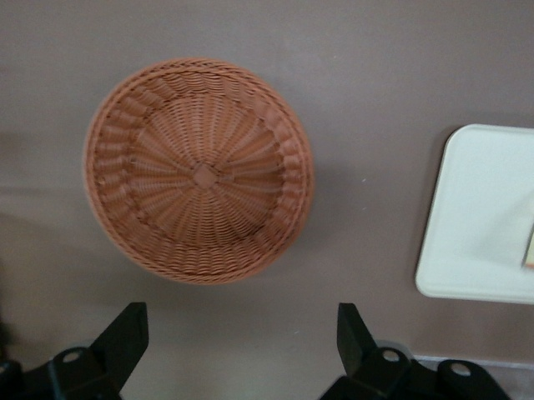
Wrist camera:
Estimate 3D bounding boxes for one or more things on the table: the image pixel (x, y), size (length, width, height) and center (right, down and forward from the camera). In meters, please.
brown wicker basket: [199, 171]; [0.281, 0.280, 0.059]; [-0.087, -0.032, 0.438] m

